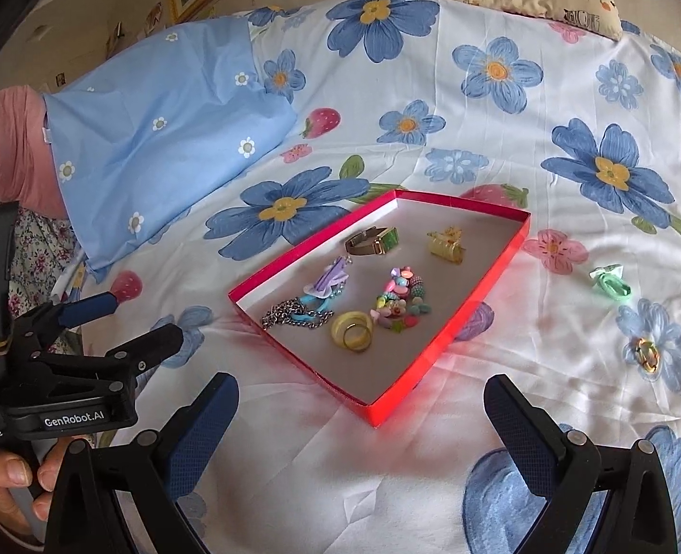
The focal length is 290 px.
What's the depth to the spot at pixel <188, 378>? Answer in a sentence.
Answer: As far as I can tell, the spot at pixel <188, 378> is 20.8 cm from the camera.
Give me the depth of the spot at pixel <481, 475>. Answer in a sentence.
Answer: The z-distance from the camera to the spot at pixel <481, 475> is 11.9 cm.
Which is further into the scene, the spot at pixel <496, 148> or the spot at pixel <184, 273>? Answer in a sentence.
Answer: From the camera's viewpoint, the farther of the spot at pixel <496, 148> and the spot at pixel <184, 273> is the spot at pixel <496, 148>.
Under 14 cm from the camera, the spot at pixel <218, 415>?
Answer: Yes.
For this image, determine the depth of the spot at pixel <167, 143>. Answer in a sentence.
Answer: Relative to the camera, the spot at pixel <167, 143> sits at a depth of 58.0 cm.
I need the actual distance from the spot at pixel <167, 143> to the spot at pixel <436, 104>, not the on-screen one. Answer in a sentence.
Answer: The spot at pixel <167, 143> and the spot at pixel <436, 104> are 62.7 cm apart.
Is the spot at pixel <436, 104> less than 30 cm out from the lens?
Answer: No.
